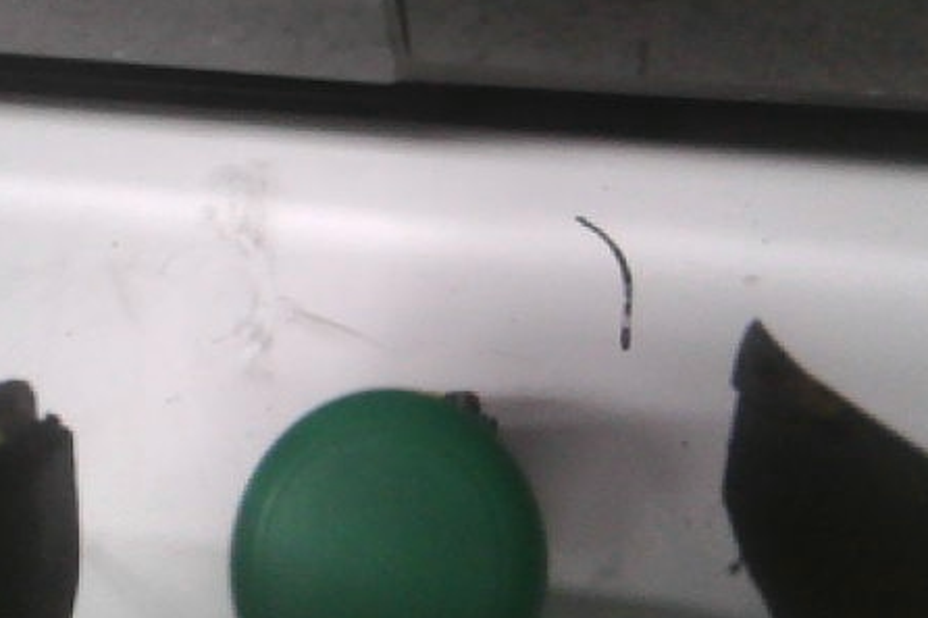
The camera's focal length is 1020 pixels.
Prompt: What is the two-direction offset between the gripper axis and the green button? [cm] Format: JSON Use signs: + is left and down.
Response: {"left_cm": 0.1, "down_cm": 1.4}

